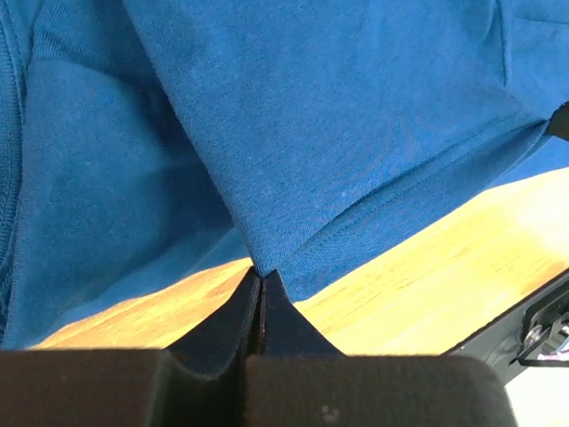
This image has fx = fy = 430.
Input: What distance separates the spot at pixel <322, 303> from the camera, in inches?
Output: 10.1in
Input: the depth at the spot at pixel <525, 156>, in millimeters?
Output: 213mm
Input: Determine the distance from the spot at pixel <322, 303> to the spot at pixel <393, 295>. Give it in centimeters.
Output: 6.5cm
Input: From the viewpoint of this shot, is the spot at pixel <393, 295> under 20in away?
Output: yes
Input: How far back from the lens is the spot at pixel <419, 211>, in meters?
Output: 0.188m
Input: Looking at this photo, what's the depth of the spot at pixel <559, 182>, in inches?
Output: 14.0in
